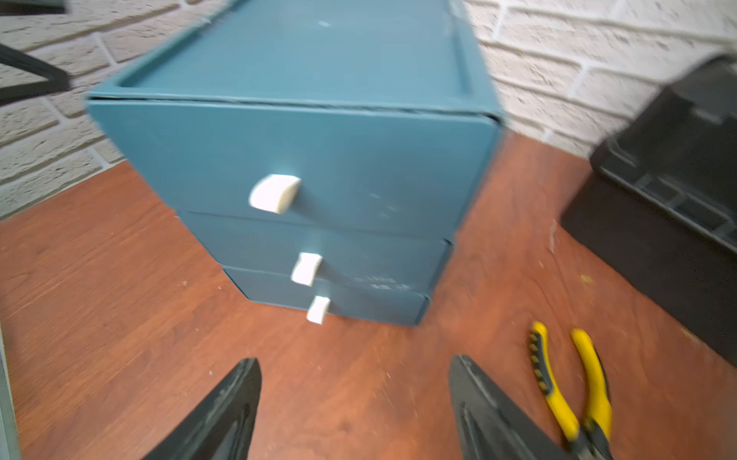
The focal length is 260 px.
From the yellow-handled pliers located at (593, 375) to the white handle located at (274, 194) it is 0.304 meters.
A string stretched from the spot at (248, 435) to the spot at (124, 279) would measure 0.346 meters.
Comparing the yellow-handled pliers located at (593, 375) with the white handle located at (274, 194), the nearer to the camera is the white handle.
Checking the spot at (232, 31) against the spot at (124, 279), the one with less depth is the spot at (232, 31).
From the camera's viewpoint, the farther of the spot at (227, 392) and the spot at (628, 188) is the spot at (628, 188).
